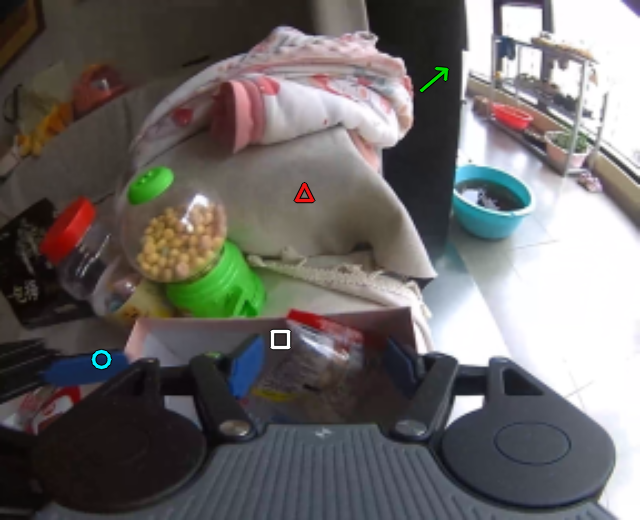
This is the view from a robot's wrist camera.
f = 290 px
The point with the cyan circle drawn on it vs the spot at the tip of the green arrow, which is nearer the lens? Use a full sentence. It looks like the point with the cyan circle drawn on it is nearer.
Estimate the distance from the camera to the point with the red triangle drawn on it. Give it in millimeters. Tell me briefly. Close to 242 millimeters.
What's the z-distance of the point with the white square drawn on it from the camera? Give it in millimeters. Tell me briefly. It's about 177 millimeters away.
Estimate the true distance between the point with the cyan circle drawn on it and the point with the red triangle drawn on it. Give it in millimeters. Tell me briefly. About 196 millimeters apart.
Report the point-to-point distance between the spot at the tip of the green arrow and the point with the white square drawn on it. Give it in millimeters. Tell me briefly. Best guess: 818 millimeters.
